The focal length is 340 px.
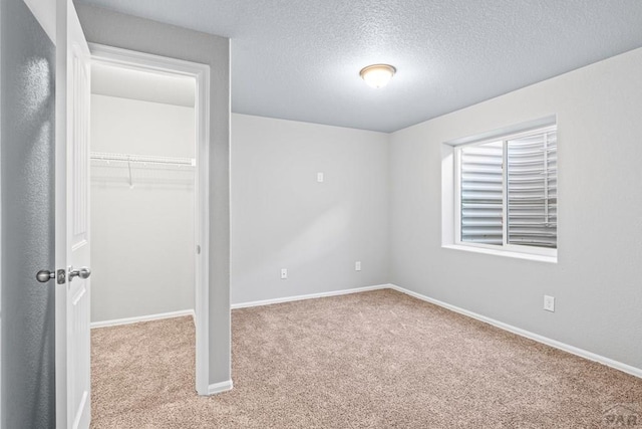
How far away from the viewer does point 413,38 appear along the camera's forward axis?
2.20m

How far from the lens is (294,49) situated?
237cm

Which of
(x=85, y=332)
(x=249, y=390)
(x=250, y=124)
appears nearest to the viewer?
(x=85, y=332)

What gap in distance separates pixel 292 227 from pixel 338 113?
1.47m

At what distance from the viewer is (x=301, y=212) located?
4242 millimetres

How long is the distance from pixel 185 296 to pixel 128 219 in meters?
0.99

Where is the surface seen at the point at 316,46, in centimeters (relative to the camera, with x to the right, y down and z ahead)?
(-3, -115, 232)

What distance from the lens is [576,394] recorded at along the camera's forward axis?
81.5 inches

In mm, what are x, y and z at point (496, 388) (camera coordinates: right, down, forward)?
(1110, 1101, 2143)

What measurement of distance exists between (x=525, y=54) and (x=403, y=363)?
2.38 metres

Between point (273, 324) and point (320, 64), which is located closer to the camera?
point (320, 64)

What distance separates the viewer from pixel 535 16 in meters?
1.95

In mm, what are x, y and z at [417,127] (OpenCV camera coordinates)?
(1228, -1107, 4285)

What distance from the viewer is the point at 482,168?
3.83m

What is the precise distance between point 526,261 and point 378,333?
1.47 metres

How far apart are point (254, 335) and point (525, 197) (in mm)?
2940

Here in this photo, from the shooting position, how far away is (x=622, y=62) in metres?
2.37

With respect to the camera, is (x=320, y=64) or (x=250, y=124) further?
(x=250, y=124)

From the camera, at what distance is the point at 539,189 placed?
10.6ft

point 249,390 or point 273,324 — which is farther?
point 273,324

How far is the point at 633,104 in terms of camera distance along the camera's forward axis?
91.5 inches

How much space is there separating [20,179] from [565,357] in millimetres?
3529

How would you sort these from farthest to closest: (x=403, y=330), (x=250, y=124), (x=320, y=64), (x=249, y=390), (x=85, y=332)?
(x=250, y=124), (x=403, y=330), (x=320, y=64), (x=249, y=390), (x=85, y=332)
